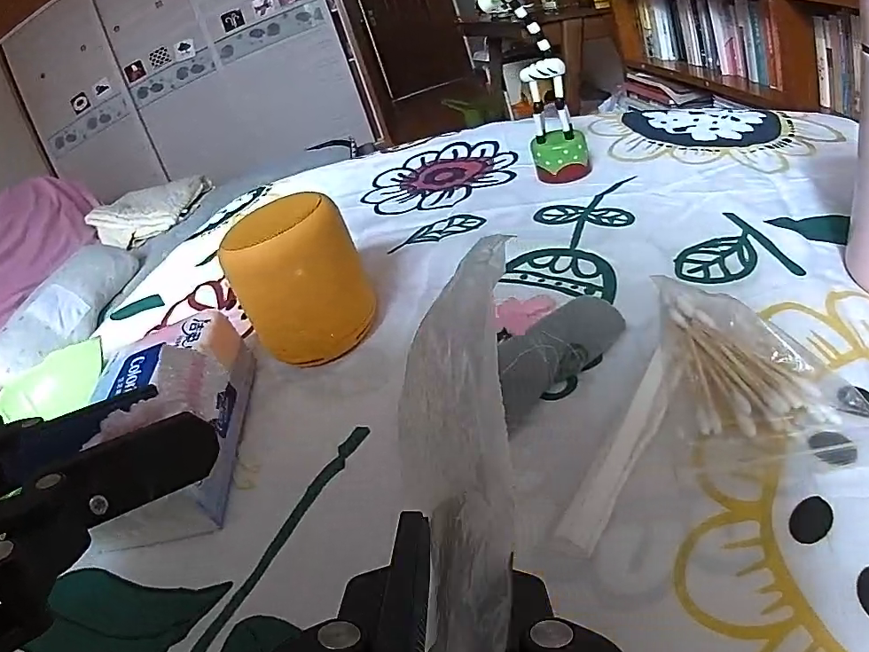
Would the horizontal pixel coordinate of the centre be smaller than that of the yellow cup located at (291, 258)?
No.
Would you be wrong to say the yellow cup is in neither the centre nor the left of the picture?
Yes.
